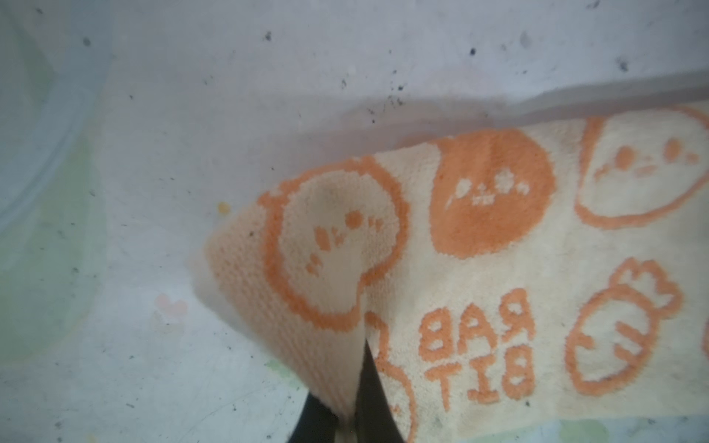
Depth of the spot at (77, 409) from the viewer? 147 mm.
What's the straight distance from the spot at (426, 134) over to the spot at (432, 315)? 68 mm.
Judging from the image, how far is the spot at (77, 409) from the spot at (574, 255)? 268 mm.
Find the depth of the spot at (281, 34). 96 mm.
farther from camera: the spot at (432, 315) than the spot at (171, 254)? Nope.
